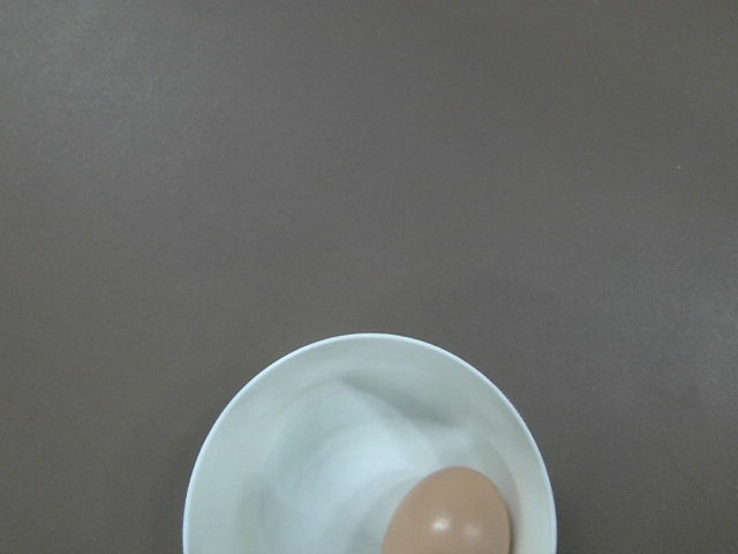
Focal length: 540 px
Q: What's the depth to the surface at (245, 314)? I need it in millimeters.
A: 233
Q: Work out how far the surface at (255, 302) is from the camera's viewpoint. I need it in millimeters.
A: 234
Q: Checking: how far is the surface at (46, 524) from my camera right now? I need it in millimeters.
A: 211
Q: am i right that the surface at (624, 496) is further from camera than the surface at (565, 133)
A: No
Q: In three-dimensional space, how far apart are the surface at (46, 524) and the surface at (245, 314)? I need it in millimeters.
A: 113
